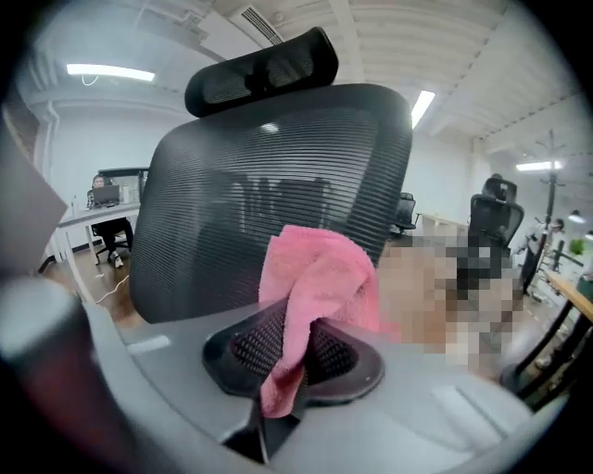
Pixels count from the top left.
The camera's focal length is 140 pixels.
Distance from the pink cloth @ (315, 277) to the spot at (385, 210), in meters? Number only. 0.082
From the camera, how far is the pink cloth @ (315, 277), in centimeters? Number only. 9.9
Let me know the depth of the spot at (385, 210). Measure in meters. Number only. 0.108
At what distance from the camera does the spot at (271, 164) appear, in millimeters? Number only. 138
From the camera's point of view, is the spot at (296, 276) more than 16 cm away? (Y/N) N
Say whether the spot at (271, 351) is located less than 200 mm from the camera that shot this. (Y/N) Y
